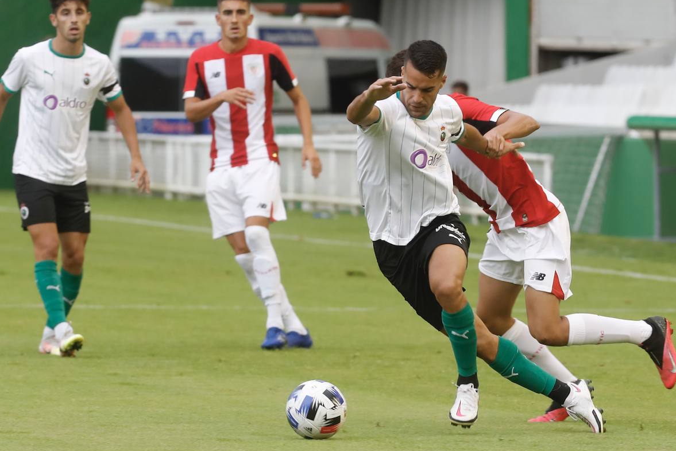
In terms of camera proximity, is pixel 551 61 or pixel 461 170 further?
pixel 551 61

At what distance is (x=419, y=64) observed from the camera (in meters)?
11.7

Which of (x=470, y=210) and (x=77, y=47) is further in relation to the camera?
(x=470, y=210)

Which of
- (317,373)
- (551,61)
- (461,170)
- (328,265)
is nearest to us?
(461,170)

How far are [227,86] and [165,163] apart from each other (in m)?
25.2

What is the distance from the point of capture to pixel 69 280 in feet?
58.0

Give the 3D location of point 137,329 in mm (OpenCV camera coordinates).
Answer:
(-1397, 723, 19671)

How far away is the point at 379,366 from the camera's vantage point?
16.8 metres

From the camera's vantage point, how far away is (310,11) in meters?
46.4

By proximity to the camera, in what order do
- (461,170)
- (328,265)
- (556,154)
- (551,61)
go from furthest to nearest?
(551,61) → (556,154) → (328,265) → (461,170)

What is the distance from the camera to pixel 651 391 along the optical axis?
15360mm

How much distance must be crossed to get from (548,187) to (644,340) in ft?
65.6

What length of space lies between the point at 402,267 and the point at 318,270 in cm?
1443

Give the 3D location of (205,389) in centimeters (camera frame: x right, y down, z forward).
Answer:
(-70, 86, 1485)

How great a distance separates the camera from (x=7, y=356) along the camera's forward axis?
16815mm

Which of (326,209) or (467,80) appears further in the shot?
(467,80)

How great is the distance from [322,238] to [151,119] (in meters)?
12.2

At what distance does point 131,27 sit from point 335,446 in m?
33.3

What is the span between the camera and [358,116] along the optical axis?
1186 centimetres

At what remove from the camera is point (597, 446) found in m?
11.4

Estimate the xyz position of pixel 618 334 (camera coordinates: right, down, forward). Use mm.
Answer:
(1299, 503, 13033)

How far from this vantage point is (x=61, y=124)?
17244 mm

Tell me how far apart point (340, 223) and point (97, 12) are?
17419 millimetres
